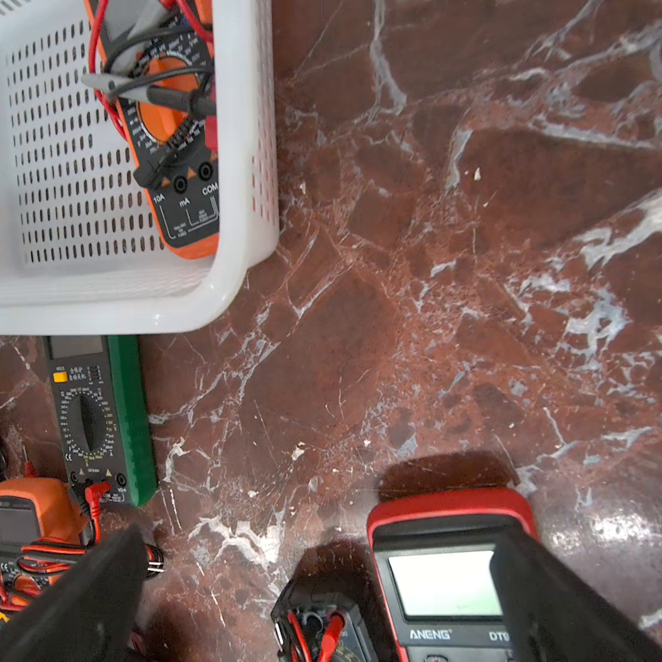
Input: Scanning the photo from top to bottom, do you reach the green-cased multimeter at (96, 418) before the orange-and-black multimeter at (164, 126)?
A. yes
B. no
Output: B
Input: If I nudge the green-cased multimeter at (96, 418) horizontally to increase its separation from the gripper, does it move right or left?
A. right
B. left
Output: B
